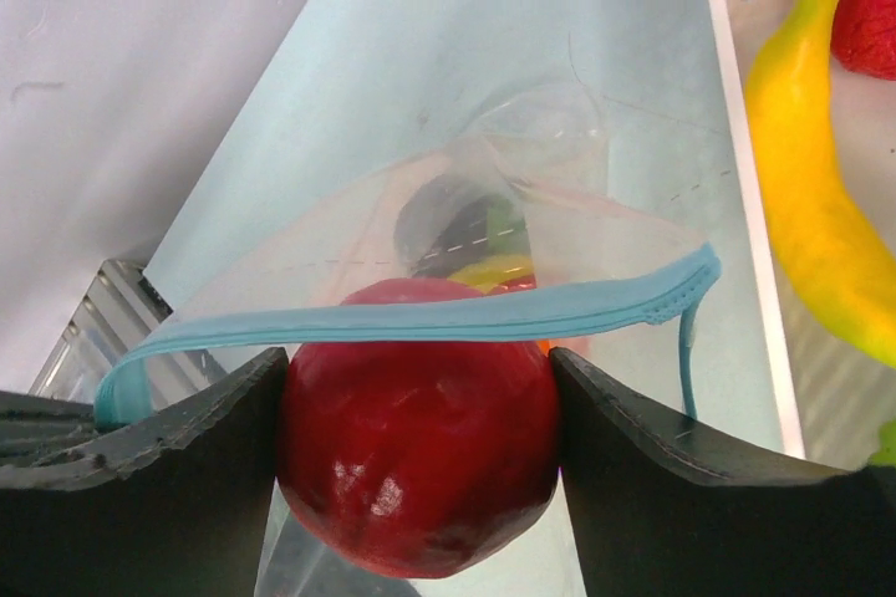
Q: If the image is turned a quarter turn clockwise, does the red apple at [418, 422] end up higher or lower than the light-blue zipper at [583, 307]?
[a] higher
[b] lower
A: [a] higher
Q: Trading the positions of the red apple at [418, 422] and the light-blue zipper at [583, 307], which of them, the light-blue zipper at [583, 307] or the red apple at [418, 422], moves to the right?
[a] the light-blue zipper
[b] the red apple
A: [b] the red apple
